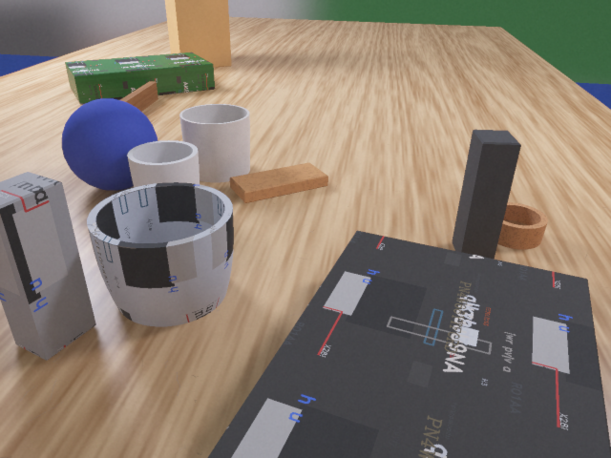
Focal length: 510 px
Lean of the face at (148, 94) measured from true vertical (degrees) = 1
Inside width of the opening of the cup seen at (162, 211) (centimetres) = 6.2
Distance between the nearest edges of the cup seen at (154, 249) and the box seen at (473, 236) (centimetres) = 13.3
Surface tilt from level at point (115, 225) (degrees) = 87
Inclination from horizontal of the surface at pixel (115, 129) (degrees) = 52
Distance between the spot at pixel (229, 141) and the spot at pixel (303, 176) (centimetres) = 6.2
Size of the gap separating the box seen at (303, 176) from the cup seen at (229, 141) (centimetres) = 1.2
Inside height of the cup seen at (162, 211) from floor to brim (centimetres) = 4.7
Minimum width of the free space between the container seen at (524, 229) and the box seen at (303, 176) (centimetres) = 12.1
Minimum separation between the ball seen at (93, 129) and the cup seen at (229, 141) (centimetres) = 2.0
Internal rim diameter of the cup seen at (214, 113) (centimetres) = 5.1
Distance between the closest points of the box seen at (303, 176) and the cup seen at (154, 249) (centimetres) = 7.8
